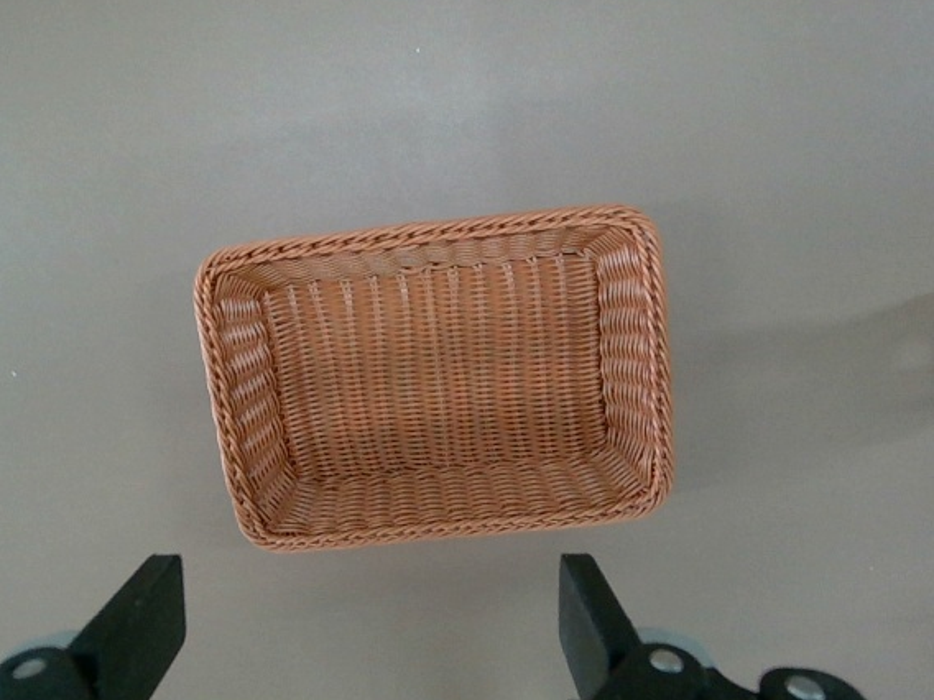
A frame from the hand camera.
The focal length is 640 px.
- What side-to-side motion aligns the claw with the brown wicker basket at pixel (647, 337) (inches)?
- 7.1 inches right
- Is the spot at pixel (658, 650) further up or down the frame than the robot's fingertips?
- down
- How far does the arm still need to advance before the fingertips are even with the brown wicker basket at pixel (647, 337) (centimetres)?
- 30.6 centimetres
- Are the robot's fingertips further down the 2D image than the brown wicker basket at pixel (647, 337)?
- yes
